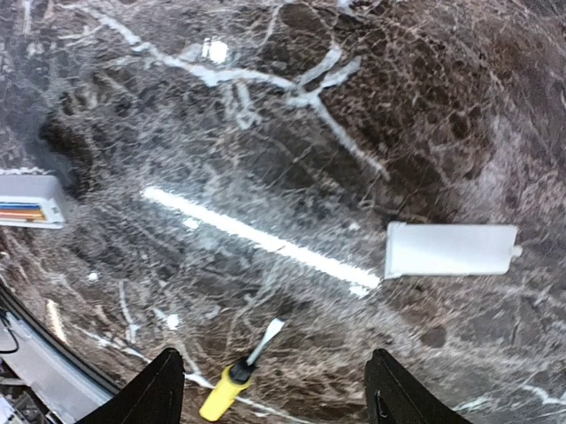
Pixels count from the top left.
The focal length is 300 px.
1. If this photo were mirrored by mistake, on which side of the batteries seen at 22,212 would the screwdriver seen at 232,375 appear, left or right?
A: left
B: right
A
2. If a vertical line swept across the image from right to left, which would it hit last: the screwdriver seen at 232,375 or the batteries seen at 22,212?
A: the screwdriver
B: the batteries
B
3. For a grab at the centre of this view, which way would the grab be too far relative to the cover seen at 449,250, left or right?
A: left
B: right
A
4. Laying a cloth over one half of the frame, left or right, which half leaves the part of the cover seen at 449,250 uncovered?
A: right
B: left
B
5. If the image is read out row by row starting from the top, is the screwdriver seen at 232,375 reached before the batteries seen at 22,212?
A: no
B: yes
A
